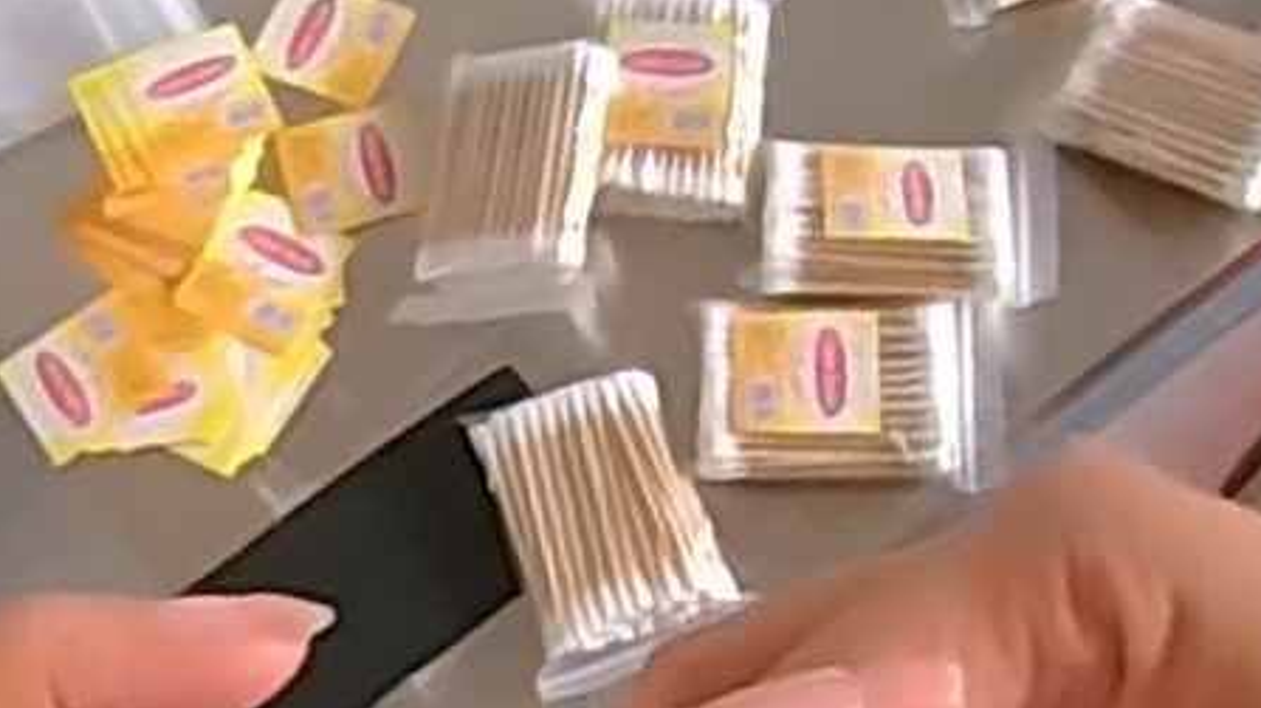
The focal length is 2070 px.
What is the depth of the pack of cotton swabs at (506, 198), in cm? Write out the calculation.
Endpoints: (526, 49), (489, 320)
True size: about 8.4 cm
Size in pixels = sqrt((526 - 489)^2 + (320 - 49)^2) = 274 px
Distance = focal length * true size / size in pixels = 2070 * 8.4 / 274 = 63.5 cm
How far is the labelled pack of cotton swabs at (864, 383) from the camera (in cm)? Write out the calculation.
Endpoints: (697, 398), (995, 400)
True size: about 8.9 cm
Size in pixels = sqrt((995 - 697)^2 + (400 - 398)^2) = 298 px
Distance = focal length * true size / size in pixels = 2070 * 8.9 / 298 = 61.8 cm
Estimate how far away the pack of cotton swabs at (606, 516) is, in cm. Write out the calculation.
Endpoints: (550, 389), (636, 671)
True size: about 8.6 cm
Size in pixels = sqrt((636 - 550)^2 + (671 - 389)^2) = 295 px
Distance = focal length * true size / size in pixels = 2070 * 8.6 / 295 = 60.3 cm
